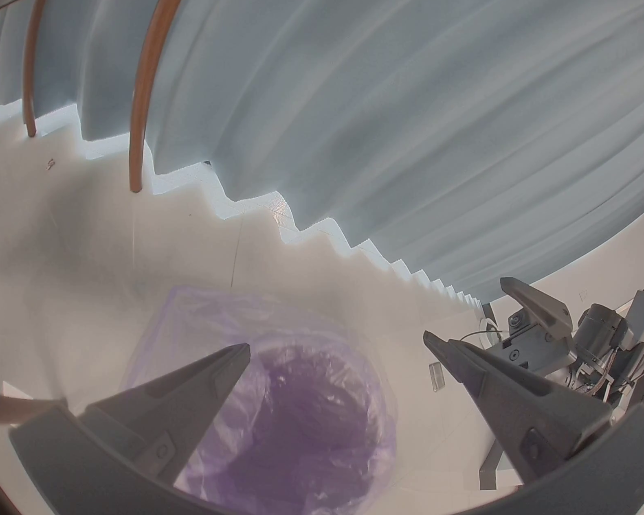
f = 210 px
Question: Of the point at (x=225, y=226) and the point at (x=350, y=309), is the latter farther from the camera?
(A) Yes
(B) No
Answer: (A)

Question: Say which is more distant from the camera: the point at (x=517, y=186) or the point at (x=233, y=118).
(A) the point at (x=233, y=118)
(B) the point at (x=517, y=186)
Answer: (B)

Question: How far does the point at (x=415, y=226) lie from the point of view of this shot?
(A) 69 cm
(B) 25 cm
(C) 42 cm
Answer: (A)

Question: Along the viewing direction, how far away is the point at (x=173, y=346)?
(A) 7 cm
(B) 3 cm
(C) 31 cm
(D) 14 cm
Answer: (C)

